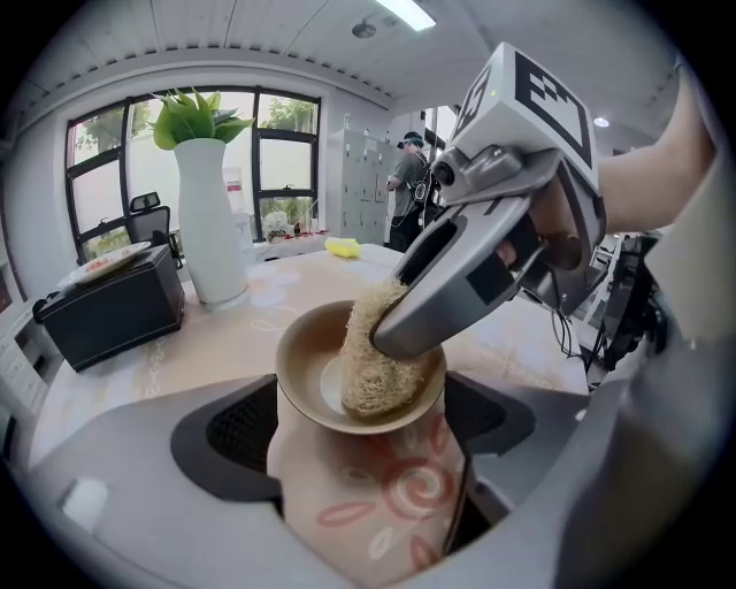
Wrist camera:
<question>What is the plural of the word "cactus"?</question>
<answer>Cacti or cactuses</answer>
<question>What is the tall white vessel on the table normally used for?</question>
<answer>It is a vase, normally used for holding flowers or plants.</answer>
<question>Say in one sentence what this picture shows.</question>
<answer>A gripper holds a tan, fibrous scrubbing pad or block of dried noodles in a bowl on a table, while another gripper's jaws hold the bowl from below.</answer>
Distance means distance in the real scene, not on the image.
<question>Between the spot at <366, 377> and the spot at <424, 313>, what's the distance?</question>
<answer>About 5.9cm, straight-line.</answer>
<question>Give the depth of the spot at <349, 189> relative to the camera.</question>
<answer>Close to 209.4cm.</answer>
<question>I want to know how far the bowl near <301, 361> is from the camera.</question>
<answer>I'd estimate 12.9cm.</answer>
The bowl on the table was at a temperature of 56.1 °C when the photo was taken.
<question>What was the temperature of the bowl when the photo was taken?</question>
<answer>The bowl was at 56.1 °C.</answer>
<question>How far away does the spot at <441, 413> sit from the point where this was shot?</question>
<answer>Somewhere near 11.3cm.</answer>
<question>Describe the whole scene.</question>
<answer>A fisheye view shows a table with a patterned cloth, where one gripper holds a tan fibrous object in a bowl and another gripper's jaws are in the foreground. A white vase with green leaves and a black box stand on the left of the table. Behind them are dark-framed windows, grey lockers and a person standing.</answer>
